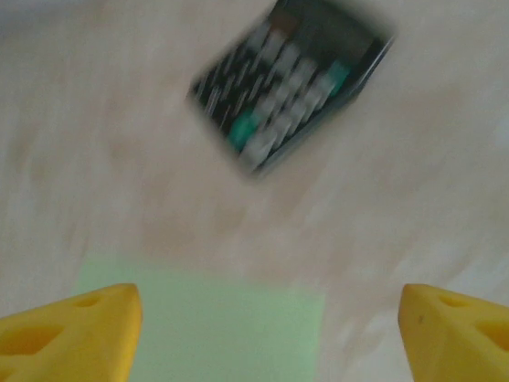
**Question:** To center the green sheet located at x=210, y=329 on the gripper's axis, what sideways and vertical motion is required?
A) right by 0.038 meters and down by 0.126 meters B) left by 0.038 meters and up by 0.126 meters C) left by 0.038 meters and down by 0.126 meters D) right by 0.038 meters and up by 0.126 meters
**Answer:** C) left by 0.038 meters and down by 0.126 meters

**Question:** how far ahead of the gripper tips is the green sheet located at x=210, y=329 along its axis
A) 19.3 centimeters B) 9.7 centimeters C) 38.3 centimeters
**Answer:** B) 9.7 centimeters

